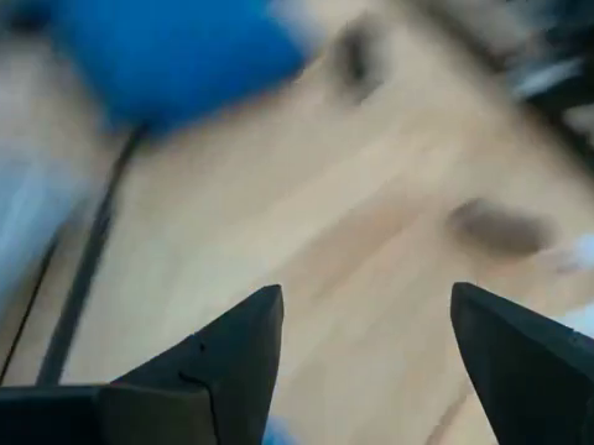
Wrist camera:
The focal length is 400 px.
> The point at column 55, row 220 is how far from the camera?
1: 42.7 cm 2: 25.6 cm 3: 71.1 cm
2
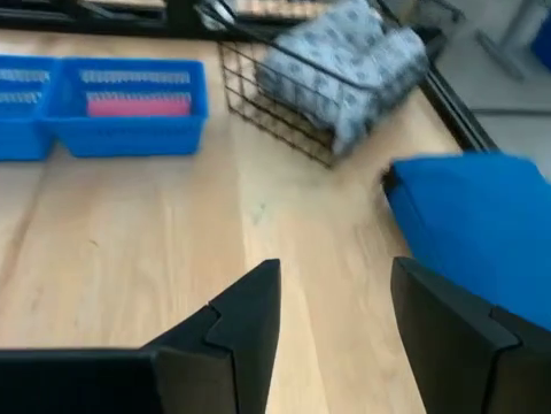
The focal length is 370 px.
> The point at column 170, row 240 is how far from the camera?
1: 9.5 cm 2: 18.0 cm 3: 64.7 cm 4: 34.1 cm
4
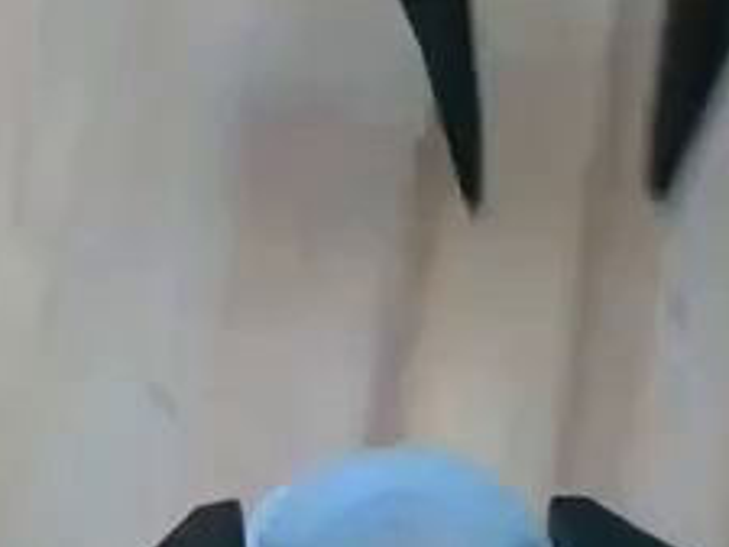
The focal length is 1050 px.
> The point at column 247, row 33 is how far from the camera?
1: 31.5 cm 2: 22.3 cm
1
